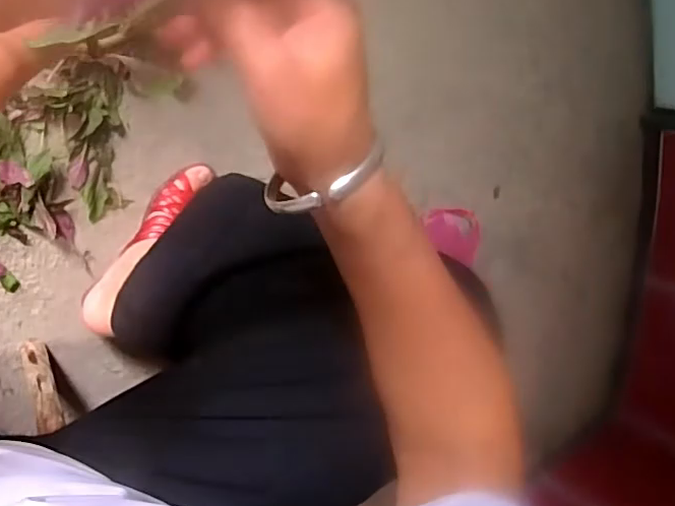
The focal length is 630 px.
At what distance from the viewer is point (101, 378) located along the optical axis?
71.0 cm

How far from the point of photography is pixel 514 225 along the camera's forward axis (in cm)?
117.8

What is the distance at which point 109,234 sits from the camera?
67.2cm

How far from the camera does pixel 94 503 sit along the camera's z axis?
0.241 metres

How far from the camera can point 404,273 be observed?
298mm

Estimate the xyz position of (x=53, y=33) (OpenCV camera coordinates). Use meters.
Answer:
(-0.103, -0.086, 0.210)

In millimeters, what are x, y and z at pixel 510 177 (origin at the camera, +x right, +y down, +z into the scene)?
(334, -137, 1147)

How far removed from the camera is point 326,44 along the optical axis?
0.245 metres

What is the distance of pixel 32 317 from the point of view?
0.638m

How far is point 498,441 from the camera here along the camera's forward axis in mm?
342

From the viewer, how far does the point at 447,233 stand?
98.9 cm
